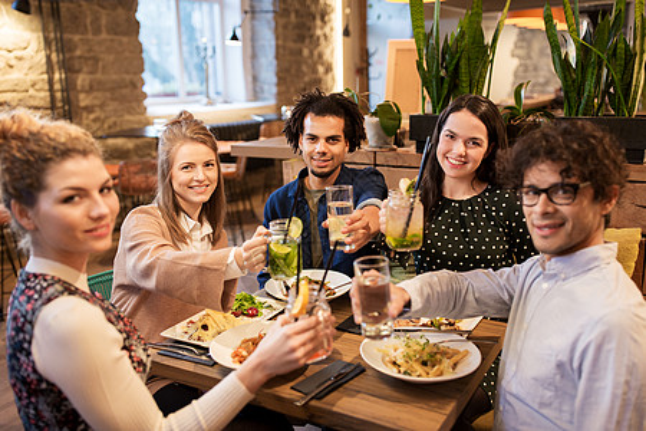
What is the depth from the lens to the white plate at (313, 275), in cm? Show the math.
Edges: (264, 285), (350, 284)
Physical size across the line of sight ≈ 30.3 cm
Size in the image = sqrt((350 - 264)^2 + (285 - 284)^2) = 86 px
Focal length ≈ 580 px
Distance = focal length * physical size / size in the image = 580 * 30.3 / 86 = 204.3 cm
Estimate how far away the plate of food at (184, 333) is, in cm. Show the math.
Edges: (167, 339), (267, 294)
Physical size across the line of sight ≈ 32.2 cm
Size in the image = sqrt((267 - 167)^2 + (339 - 294)^2) = 110 px
Distance = focal length * physical size / size in the image = 580 * 32.2 / 110 = 169.8 cm
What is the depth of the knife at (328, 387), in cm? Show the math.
Edges: (294, 403), (361, 365)
Physical size across the line of sight ≈ 18.4 cm
Size in the image = sqrt((361 - 294)^2 + (403 - 365)^2) = 77 px
Distance = focal length * physical size / size in the image = 580 * 18.4 / 77 = 138.6 cm
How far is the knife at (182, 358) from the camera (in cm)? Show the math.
Edges: (158, 351), (215, 364)
Physical size across the line of sight ≈ 15.4 cm
Size in the image = sqrt((215 - 158)^2 + (364 - 351)^2) = 58 px
Distance = focal length * physical size / size in the image = 580 * 15.4 / 58 = 154.0 cm
